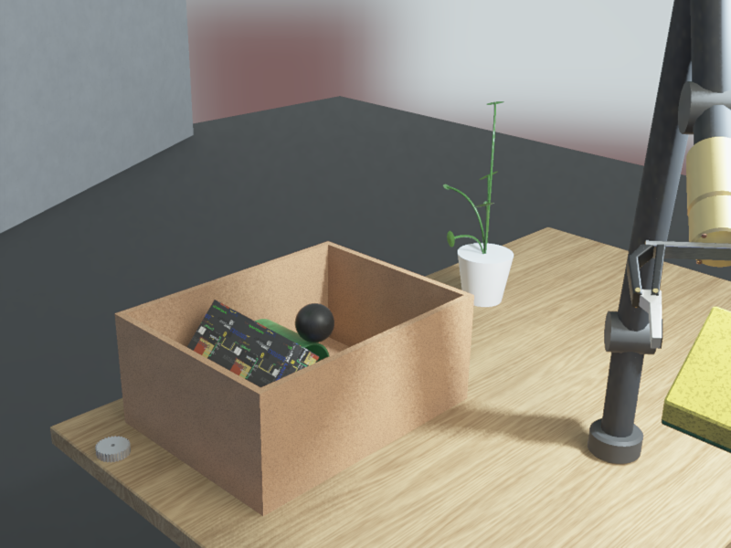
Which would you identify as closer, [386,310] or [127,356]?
[127,356]

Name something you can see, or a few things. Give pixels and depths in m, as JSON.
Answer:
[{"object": "ball", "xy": [314, 322], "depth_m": 1.295}, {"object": "box", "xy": [248, 346], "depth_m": 1.246}]

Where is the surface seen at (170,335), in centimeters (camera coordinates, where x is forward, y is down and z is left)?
(131.4, 8.8, 27.7)

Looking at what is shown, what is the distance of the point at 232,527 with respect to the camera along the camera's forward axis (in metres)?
1.102

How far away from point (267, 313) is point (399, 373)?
0.953 feet

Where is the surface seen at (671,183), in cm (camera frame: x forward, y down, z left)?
(105.7, -10.4, -34.9)

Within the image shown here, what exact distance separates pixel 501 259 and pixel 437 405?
41.8cm

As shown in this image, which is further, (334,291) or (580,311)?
(580,311)

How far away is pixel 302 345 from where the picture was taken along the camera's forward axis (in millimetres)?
1314

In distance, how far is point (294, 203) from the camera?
16.424 ft

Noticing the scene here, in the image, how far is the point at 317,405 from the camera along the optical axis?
1.137 meters

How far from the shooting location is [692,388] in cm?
74.2

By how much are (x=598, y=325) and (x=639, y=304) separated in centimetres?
82.2

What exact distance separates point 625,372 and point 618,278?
669mm

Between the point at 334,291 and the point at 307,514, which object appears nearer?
the point at 307,514

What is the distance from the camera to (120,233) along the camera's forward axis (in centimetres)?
452.7

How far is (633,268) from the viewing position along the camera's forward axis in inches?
32.95

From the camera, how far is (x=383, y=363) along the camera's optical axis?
3.978 feet
